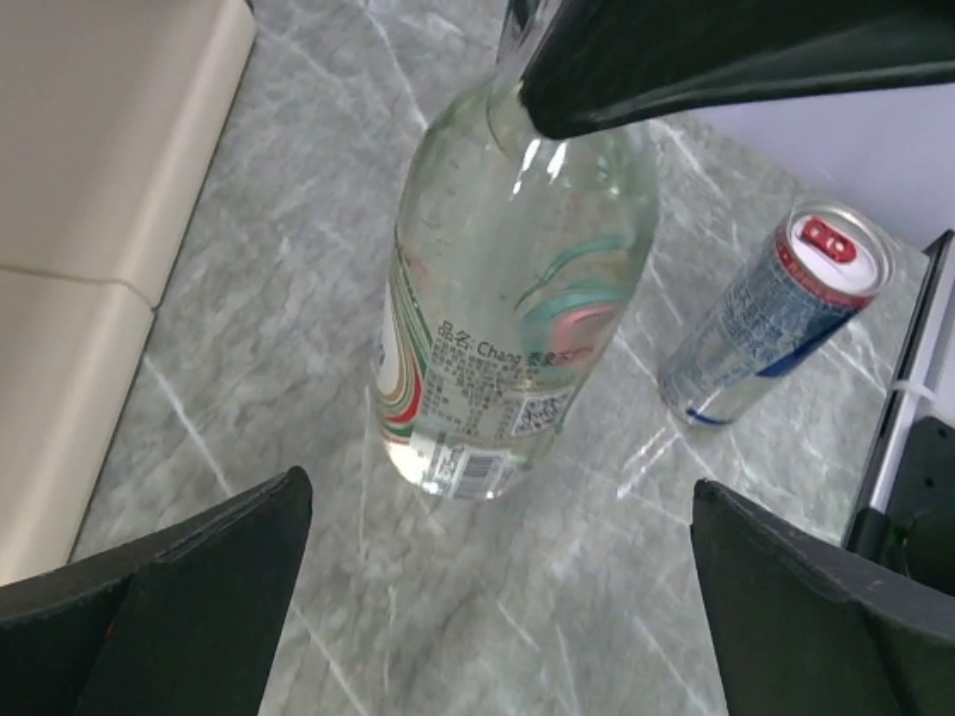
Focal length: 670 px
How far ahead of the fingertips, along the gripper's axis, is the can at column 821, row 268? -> To be level with the can at column 821, row 268, the gripper must still advance 14.1 centimeters.
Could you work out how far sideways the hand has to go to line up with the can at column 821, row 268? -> With respect to the gripper tips, the lateral displacement of the can at column 821, row 268 is 12.6 centimeters right.
